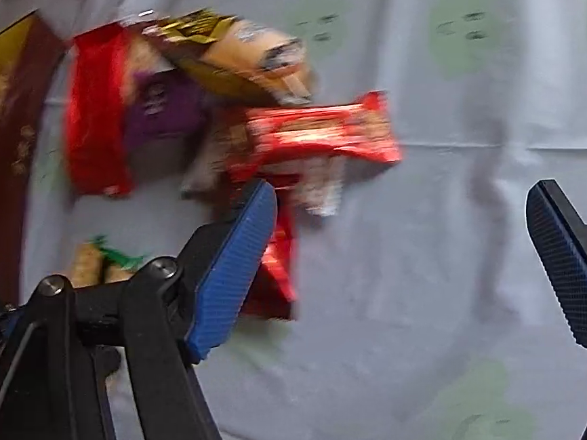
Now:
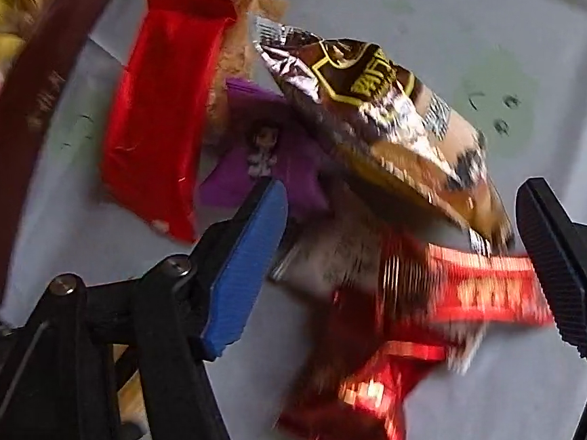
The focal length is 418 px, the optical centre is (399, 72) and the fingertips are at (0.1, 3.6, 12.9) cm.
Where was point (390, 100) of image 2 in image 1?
[216, 32]
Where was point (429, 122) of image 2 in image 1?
[243, 37]
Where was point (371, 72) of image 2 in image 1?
[202, 21]
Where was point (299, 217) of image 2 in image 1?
[187, 135]
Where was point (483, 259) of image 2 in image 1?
[303, 109]
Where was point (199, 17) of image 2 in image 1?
[106, 41]
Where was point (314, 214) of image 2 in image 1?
[197, 130]
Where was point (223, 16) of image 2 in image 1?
[119, 34]
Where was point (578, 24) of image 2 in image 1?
out of view
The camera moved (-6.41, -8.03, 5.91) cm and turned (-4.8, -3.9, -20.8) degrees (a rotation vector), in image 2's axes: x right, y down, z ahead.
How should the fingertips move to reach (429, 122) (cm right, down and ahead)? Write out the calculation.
Match in image 1: (243, 37)
Lens distortion: small
Corrected for the turn = (243, 37) rotated by (4.8, 3.9, 20.8) degrees = (300, -45)
Shift in y = -45 − 122 = -167 px
Pixels from centre = -45 − 72 = -117 px
Depth = (focal length × move down − pixels from centre × move ahead) / shift = (418 × (-8.03) − (-117) × 5.91) / (-167) = (-3356.54 − (-691.47)) / (-167) = -2665.07 / (-167) = 16.0 cm
Right of the camera = (x − centre x) × depth / focal length = (429 − 399) × 16.0 / 418 = 1.1 cm
Down from the camera = (y − centre y) × depth / focal length = (122 − 72) × 16.0 / 418 = 1.9 cm
From the fingertips = (right, down, depth) − fingertips = (1.1, 1.9, 16.0) − (0.1, 3.6, 12.9) = (1.0, -1.7, 3.1) cm
Between the fingers? no
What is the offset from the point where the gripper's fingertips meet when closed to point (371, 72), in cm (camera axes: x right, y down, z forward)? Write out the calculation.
Match in image 1: (202, 21)
Lens distortion: too large to triangulate
Depth ≈ 15.2 cm
Right of the camera = (x − centre x) × depth / focal length = (371 − 399) × 15.2 / 418 = -1.0 cm
Down from the camera = (y − centre y) × depth / focal length = (72 − 72) × 15.2 / 418 = 0.0 cm
From the fingertips = (right, down, depth) − fingertips = (-1.0, 0.0, 15.2) − (0.1, 3.6, 12.9) = (-1.1, -3.6, 2.3) cm
Between the fingers? no
